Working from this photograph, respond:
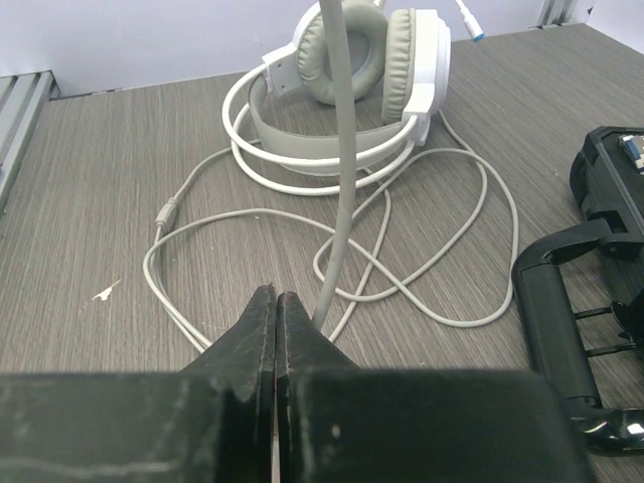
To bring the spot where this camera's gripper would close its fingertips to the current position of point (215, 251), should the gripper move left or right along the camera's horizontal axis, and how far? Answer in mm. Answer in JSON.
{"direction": "left", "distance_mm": 64}

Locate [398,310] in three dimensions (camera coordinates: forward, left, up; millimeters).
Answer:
(287, -49, -45)

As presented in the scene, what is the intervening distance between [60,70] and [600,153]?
2.019ft

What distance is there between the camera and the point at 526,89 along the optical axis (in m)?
0.492

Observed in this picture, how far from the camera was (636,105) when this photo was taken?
1.520 feet

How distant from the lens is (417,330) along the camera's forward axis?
277 millimetres

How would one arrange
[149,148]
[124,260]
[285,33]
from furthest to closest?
[285,33] > [149,148] > [124,260]

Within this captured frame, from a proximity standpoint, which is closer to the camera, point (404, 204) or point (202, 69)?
point (404, 204)

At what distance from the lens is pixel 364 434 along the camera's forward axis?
0.032m

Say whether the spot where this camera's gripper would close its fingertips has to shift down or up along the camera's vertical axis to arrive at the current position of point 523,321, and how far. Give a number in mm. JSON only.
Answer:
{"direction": "down", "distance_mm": 28}

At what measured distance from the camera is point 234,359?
0.084 m

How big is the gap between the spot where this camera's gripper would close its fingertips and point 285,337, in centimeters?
5.1

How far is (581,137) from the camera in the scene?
425mm

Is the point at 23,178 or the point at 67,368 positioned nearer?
the point at 67,368

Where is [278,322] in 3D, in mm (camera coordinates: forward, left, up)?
(111, 11, -21)

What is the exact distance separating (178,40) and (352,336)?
49.0 centimetres

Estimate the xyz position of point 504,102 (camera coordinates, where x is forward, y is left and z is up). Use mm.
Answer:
(472, -189, 145)

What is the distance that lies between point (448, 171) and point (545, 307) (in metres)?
0.162

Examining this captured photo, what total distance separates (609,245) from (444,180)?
0.141 m

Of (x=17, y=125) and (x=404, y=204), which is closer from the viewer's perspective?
(x=404, y=204)

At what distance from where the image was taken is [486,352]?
26.6 centimetres

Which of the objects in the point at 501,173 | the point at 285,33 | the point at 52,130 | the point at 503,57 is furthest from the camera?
the point at 285,33

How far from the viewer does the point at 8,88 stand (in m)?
0.519

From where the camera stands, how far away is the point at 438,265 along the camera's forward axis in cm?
31.5

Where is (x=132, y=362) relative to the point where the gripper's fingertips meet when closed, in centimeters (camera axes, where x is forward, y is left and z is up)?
(11.0, 10.1, -5.5)

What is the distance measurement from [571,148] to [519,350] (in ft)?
0.766

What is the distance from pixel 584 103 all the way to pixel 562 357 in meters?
0.336
